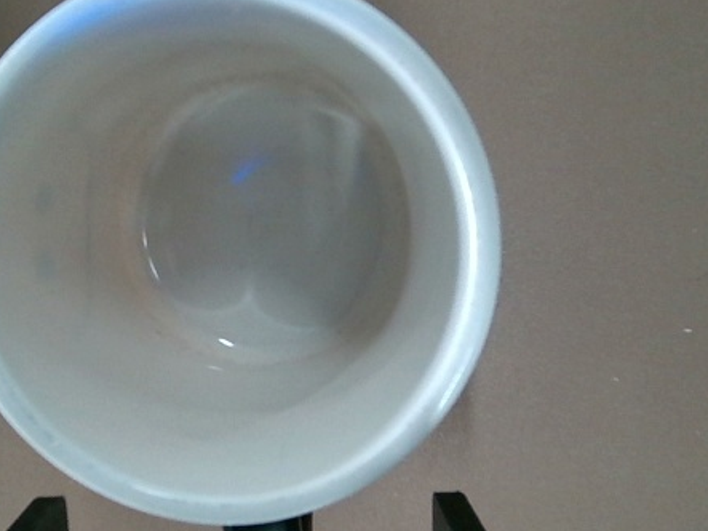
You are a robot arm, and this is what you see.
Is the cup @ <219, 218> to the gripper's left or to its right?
left
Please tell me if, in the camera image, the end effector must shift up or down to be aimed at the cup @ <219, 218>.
up
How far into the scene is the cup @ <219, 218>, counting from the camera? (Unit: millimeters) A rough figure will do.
188 millimetres
